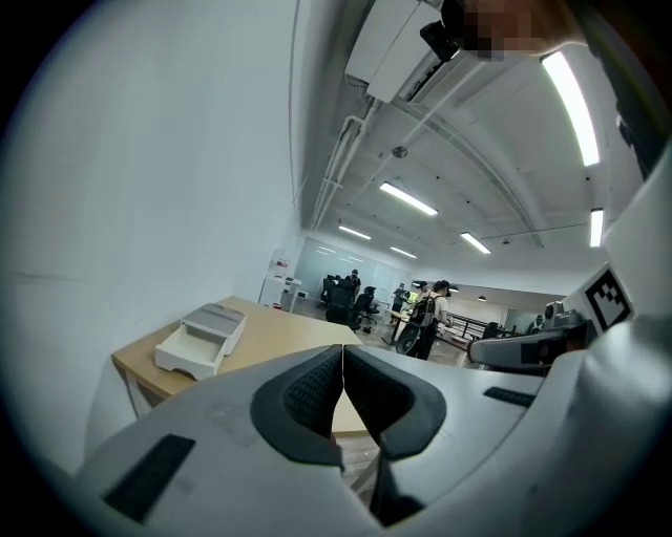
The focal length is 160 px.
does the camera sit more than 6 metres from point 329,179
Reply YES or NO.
NO
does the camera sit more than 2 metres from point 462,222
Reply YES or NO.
YES
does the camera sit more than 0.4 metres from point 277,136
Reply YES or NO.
YES
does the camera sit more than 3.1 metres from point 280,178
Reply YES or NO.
NO
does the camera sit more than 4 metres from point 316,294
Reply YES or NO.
YES
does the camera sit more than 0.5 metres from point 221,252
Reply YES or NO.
YES
